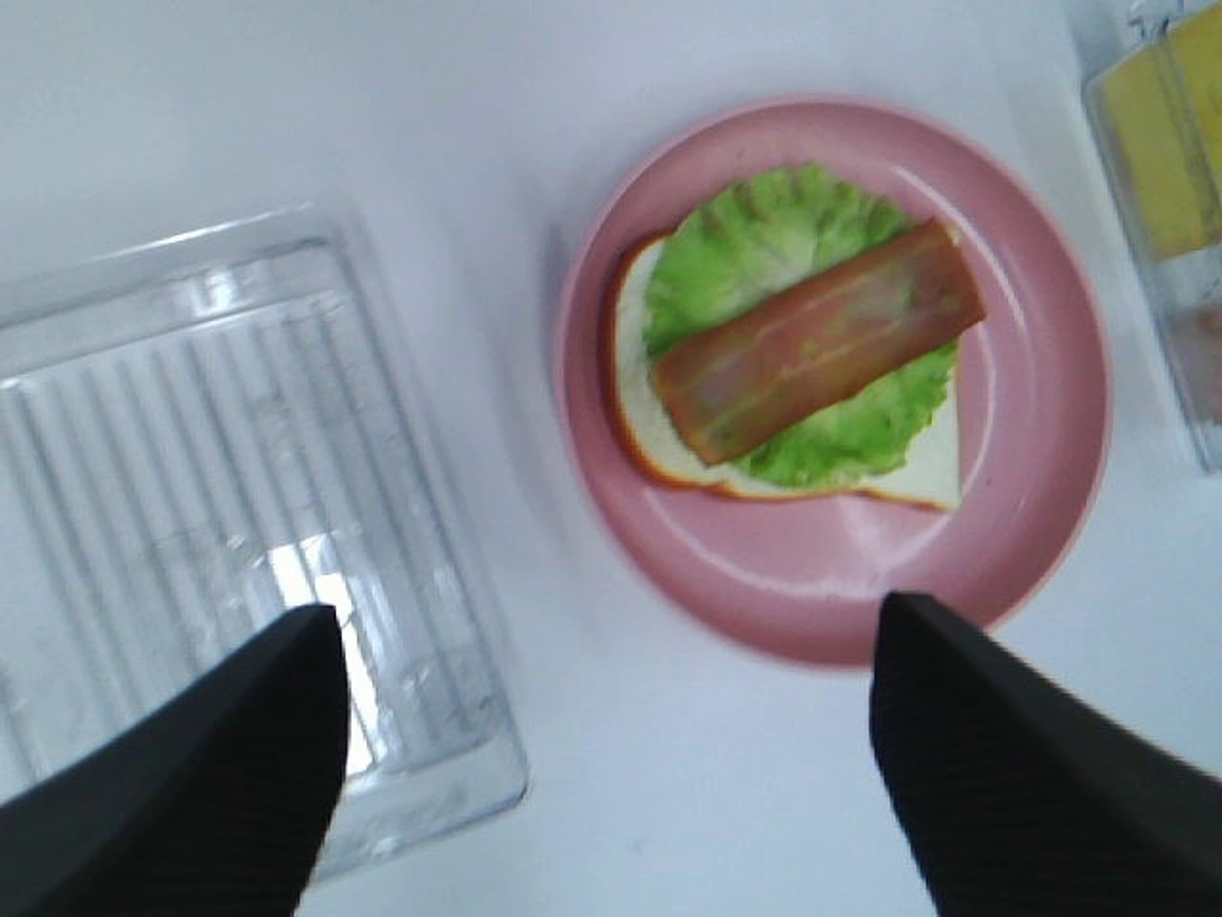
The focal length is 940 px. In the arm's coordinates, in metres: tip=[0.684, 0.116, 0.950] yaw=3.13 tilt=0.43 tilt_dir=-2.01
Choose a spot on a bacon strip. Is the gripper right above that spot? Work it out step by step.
Bacon strip: pixel (739, 381)
Where the gripper would land: (476, 519)
Error right in the image ≈ 0.085 m
Error up in the image ≈ 0.051 m
Image right, in the arm's axes = (cos(yaw), sin(yaw)) = (cos(3.13), sin(3.13)) = (-1.000, 0.012)
Image up, in the arm's axes = (-sin(yaw), cos(yaw)) = (-0.012, -1.000)
Move = error right · image right + error up · image up = 0.085 · (-1.000, 0.012) + 0.051 · (-0.012, -1.000) = (-0.086, -0.050) m
New position = tip + move = (0.684, 0.116) + (-0.086, -0.050) = (0.598, 0.066) m
Distance to move = √((-0.086)² + (-0.050)²) = 0.099 m
Lined up (within 0.02 m)? 0.099 ≥ 0.02, so no
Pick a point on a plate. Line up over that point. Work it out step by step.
Plate: pixel (791, 577)
Where the gripper would land: (476, 519)
Error right in the image ≈ 0.116 m
Error up in the image ≈ -0.021 m
Image right, in the arm's axes = (cos(yaw), sin(yaw)) = (cos(3.13), sin(3.13)) = (-1.000, 0.012)
Image up, in the arm's axes = (-sin(yaw), cos(yaw)) = (-0.012, -1.000)
Move = error right · image right + error up · image up = 0.116 · (-1.000, 0.012) + (-0.021) · (-0.012, -1.000) = (-0.116, 0.022) m
New position = tip + move = (0.684, 0.116) + (-0.116, 0.022) = (0.568, 0.138) m
Distance to move = √((-0.116)² + 0.022²) = 0.118 m
Lined up to begin with (within 0.02 m)? 0.118 ≥ 0.02, so no
